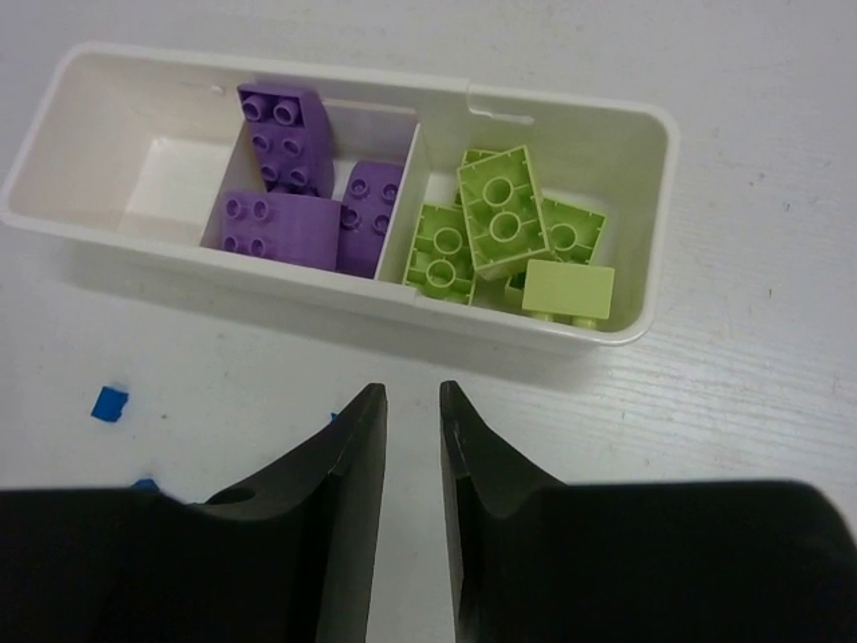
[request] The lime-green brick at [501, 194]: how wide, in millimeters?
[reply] 31 millimeters
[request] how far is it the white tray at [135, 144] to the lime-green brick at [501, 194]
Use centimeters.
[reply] 21.1 centimeters
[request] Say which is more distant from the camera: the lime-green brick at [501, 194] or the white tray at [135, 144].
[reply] The white tray
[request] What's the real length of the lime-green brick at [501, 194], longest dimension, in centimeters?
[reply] 5.0 centimeters
